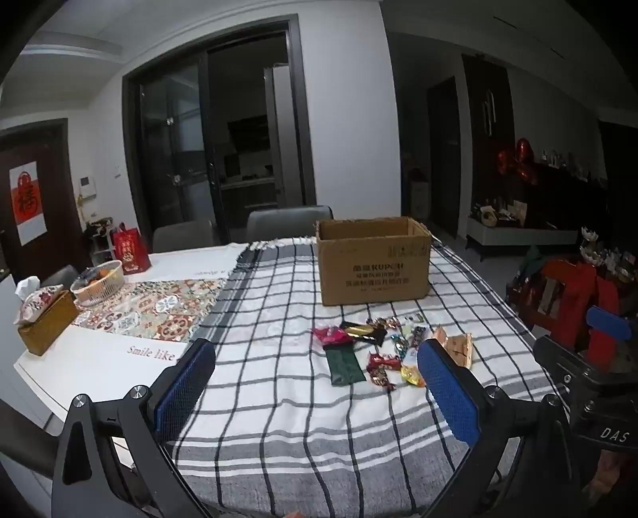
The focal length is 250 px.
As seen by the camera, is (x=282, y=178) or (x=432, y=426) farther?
(x=282, y=178)

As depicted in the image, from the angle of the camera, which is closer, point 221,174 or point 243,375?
point 243,375

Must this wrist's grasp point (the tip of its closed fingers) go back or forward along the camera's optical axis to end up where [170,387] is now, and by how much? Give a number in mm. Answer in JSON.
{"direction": "back", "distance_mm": 60}

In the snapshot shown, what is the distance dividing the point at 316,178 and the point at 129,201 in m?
1.628

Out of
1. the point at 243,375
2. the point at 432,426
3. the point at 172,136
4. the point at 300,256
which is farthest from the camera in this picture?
the point at 172,136

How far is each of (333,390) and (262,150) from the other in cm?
385.4

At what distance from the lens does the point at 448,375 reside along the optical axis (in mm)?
80

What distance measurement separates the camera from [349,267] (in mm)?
480

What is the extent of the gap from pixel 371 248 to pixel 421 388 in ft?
0.881

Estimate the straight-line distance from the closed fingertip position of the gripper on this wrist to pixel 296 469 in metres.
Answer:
0.221

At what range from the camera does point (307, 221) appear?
0.985 m

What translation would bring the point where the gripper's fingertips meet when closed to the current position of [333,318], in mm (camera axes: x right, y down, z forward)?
(35, 62, 358)

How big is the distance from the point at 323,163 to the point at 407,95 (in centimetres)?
283.4

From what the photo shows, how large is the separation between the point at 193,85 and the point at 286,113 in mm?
818

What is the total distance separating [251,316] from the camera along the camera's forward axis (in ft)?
1.693

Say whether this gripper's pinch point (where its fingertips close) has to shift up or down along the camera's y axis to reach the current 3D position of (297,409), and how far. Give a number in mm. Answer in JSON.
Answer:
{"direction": "down", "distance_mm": 159}

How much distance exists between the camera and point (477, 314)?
0.436 meters

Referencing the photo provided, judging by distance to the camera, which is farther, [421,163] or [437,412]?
[421,163]

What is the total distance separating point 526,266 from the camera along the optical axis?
53.6 cm

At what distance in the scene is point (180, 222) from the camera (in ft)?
6.020

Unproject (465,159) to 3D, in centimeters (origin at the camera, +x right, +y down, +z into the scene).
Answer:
(170.5, -127.0, 220.3)

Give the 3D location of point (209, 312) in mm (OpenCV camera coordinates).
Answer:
(-253, 100, 539)

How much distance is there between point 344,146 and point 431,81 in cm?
256.5

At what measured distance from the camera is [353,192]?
5.232 feet

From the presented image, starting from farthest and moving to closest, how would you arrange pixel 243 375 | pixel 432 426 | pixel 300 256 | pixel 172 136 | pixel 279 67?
pixel 172 136 > pixel 279 67 > pixel 300 256 > pixel 243 375 > pixel 432 426

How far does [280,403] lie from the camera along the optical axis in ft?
1.030

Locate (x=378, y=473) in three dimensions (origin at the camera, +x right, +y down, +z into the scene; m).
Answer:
(0.072, 0.234, 0.205)
